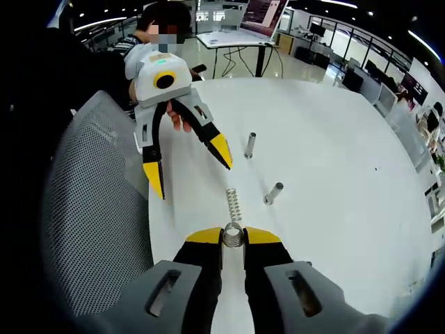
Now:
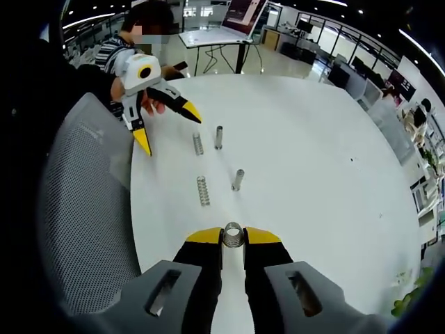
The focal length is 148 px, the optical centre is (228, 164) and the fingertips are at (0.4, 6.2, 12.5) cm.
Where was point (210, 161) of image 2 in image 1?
[240, 170]
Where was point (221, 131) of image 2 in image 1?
[254, 139]
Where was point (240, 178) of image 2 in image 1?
[277, 192]
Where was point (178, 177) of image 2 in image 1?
[204, 188]
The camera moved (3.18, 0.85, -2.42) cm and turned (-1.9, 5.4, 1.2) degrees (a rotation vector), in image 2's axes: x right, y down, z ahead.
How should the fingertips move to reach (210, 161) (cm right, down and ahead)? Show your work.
In image 1: (240, 170)
Lens distortion: small
Without the rotation = (240, 170) rotated by (1.9, -5.4, -1.2) degrees = (226, 165)
Parallax in x = 226 - 210 = 16 px
Pixels from centre = 226 - 228 = -2 px
Depth = (focal length × move right - pixels from centre × move ahead) / parallax = (148 × 3.18 - (-2) × (-2.42)) / 16 = (470.64 - 4.84) / 16 = 465.8 / 16 = 29.1 cm
Right of the camera = (x - centre x) × depth / focal length = (210 - 228) × 29.1 / 148 = -3.5 cm
Down from the camera = (y - centre y) × depth / focal length = (161 - 164) × 29.1 / 148 = -0.6 cm
Offset = (right, down, depth) - fingertips = (-3.5, -0.6, 29.1) - (0.4, 6.2, 12.5) = (-3.9, -6.8, 16.6) cm
Would closing now pinch that exact spot? no
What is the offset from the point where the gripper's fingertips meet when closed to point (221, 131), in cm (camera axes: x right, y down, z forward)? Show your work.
In image 1: (254, 139)
Lens distortion: small
Without the rotation = (254, 139) rotated by (1.9, -5.4, -1.2) degrees = (239, 134)
Parallax in x = 239 - 221 = 18 px
Pixels from centre = 239 - 228 = 11 px
Depth = (focal length × move right - pixels from centre × move ahead) / parallax = (148 × 3.18 - 11 × (-2.42)) / 18 = (470.64 - (-26.62)) / 18 = 497.26 / 18 = 27.6 cm
Right of the camera = (x - centre x) × depth / focal length = (221 - 228) × 27.6 / 148 = -1.3 cm
Down from the camera = (y - centre y) × depth / focal length = (131 - 164) × 27.6 / 148 = -6.2 cm
Offset = (right, down, depth) - fingertips = (-1.3, -6.2, 27.6) - (0.4, 6.2, 12.5) = (-1.7, -12.4, 15.1) cm
Would closing now pinch that exact spot? no
